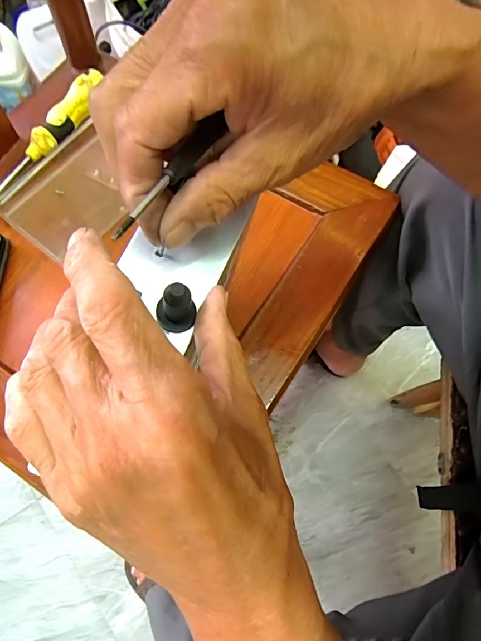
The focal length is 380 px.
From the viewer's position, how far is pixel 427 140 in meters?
0.249

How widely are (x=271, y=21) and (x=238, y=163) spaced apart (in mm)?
46

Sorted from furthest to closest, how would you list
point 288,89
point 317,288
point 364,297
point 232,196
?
point 364,297 > point 317,288 > point 232,196 > point 288,89

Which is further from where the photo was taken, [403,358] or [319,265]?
[403,358]

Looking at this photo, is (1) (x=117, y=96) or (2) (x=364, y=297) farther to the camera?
(2) (x=364, y=297)

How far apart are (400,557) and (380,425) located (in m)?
0.247

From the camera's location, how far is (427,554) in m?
0.648

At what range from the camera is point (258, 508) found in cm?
13.5

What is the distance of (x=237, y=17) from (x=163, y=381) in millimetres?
122

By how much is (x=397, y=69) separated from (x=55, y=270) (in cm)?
32.2

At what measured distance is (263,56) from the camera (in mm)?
152

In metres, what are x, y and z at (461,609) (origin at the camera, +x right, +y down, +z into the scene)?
(0.180, 0.235, 0.279)

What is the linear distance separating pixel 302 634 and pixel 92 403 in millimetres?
120

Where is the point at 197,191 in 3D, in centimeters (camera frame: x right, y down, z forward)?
(-1.9, -5.3, 18.1)

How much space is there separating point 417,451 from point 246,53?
76.8cm

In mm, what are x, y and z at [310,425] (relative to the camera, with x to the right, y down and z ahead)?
(140, 218, 743)

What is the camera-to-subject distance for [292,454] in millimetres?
718

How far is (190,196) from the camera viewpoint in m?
0.181

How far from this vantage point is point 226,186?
0.182 meters

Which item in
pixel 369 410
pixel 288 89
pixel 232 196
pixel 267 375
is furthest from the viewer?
pixel 369 410

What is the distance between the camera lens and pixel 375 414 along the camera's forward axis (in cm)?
76.5

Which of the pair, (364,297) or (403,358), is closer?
(364,297)

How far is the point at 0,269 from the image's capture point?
377mm
